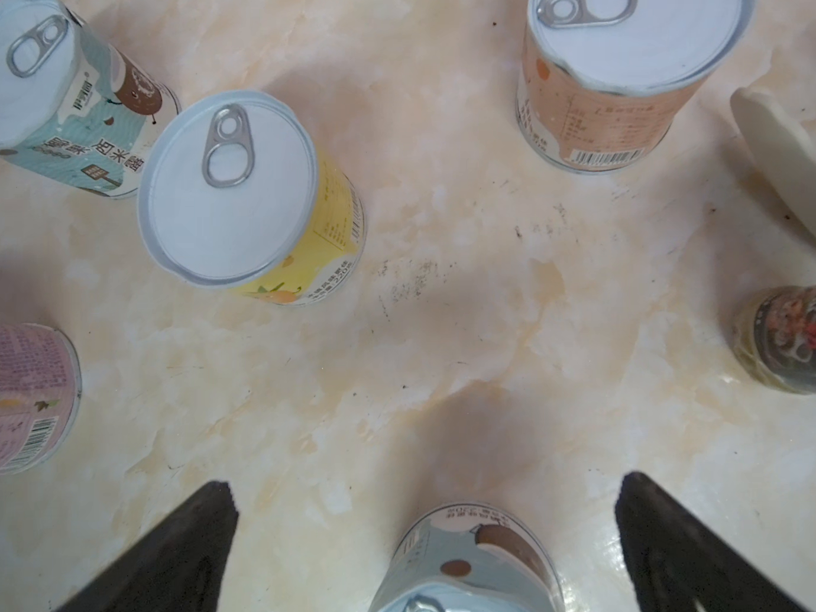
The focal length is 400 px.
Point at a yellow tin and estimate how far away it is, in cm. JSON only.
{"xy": [235, 191], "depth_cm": 15.3}
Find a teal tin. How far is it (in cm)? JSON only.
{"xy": [462, 584], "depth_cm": 11.6}
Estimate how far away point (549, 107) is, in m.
0.162
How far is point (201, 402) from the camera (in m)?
0.203
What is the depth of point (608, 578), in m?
0.160
